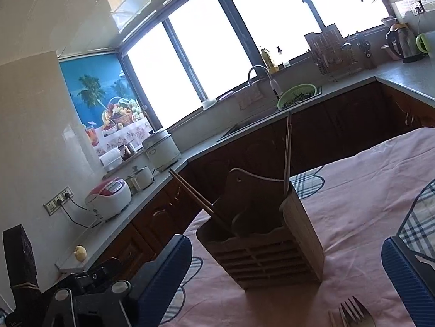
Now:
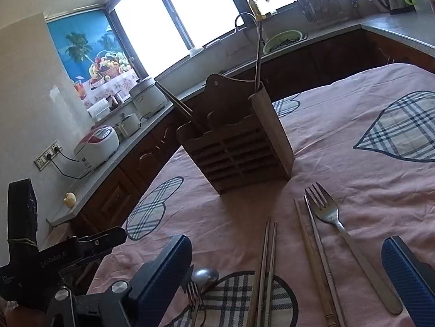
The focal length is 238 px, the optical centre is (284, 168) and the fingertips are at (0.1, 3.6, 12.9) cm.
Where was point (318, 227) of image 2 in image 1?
out of view
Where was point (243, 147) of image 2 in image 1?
[272, 255]
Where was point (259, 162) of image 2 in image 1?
[289, 269]
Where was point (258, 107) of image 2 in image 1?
[289, 216]
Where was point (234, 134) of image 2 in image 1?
[262, 244]
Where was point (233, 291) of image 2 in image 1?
out of view
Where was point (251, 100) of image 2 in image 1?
[282, 210]
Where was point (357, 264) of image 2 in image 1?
out of view
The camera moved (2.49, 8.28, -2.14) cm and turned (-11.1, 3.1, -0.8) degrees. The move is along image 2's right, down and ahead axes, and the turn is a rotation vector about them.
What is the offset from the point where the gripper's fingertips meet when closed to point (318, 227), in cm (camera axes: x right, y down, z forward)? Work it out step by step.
In image 1: out of view, so can't triangulate
Depth ≈ 25.2 cm
Right of the camera ≈ 3.7 cm
Down from the camera ≈ 6.5 cm
From the fingertips = (right, down, depth) - fingertips = (3.7, 6.5, 25.2) - (0.1, 3.6, 12.9) = (3.6, 2.9, 12.3) cm
Between the fingers? no
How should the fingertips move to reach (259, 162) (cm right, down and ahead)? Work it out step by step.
In image 1: (289, 269)
Lens distortion: too large to triangulate
Depth ≈ 34.0 cm
Right of the camera = (x - centre x) · depth / focal length = (259 - 284) · 34.0 / 238 = -3.6 cm
Down from the camera = (y - centre y) · depth / focal length = (162 - 168) · 34.0 / 238 = -0.9 cm
From the fingertips = (right, down, depth) - fingertips = (-3.6, -0.9, 34.0) - (0.1, 3.6, 12.9) = (-3.7, -4.5, 21.1) cm
Between the fingers? no
